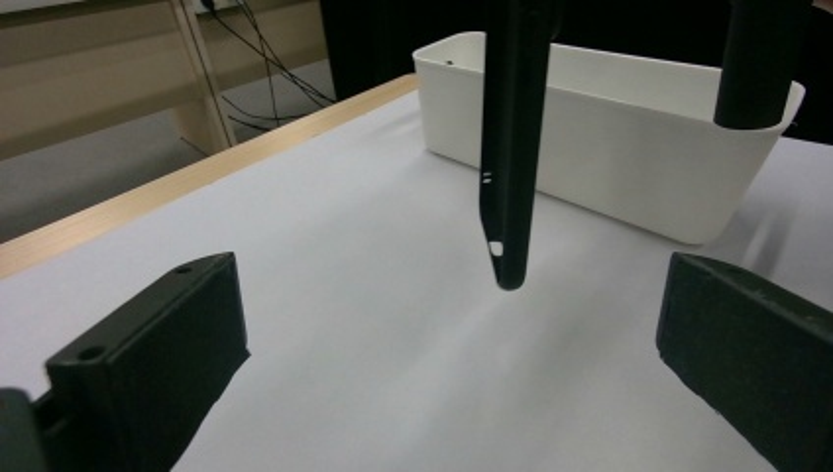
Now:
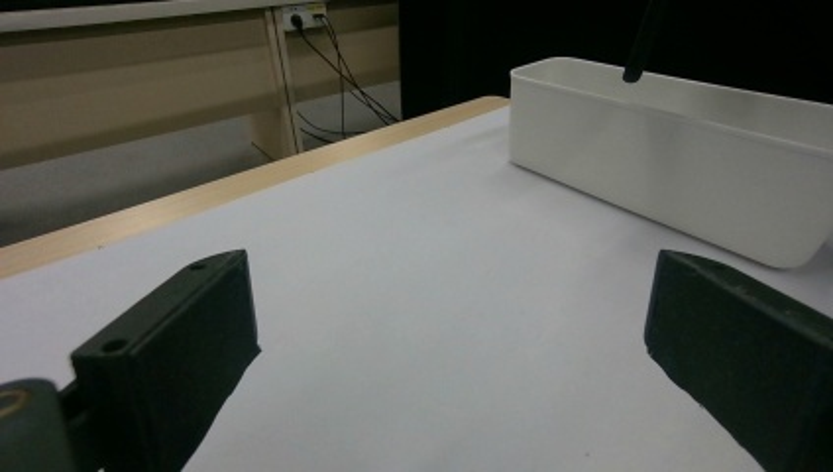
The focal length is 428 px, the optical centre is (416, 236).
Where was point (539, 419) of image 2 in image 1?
[450, 456]
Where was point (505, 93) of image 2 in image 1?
hidden
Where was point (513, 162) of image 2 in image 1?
[431, 150]
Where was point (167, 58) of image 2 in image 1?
[61, 53]
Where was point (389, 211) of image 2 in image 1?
[297, 222]
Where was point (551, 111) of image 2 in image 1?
[459, 95]
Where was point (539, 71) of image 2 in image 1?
[444, 51]
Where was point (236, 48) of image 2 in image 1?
[142, 36]
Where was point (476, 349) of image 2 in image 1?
[385, 379]
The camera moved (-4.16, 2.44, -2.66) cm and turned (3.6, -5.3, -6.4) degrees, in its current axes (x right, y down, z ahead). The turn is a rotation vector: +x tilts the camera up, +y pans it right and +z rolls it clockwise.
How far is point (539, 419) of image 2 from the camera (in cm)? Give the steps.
In image 1: (450, 456)
Lens distortion: small
Without the rotation = (450, 456) rotated by (-3.6, 5.3, 6.4) degrees = (465, 498)
Shift in y = 498 - 419 = 79 px
Pixels from centre = 498 - 236 = 262 px
Depth = (focal length × move down - pixels from centre × move ahead) / shift = (428 × 2.44 - 262 × (-2.66)) / 79 = (1044.32 - (-696.92)) / 79 = 1741.24 / 79 = 22.0 cm
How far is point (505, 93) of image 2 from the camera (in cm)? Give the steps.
In image 1: hidden, so can't triangulate
Depth ≈ 133.4 cm
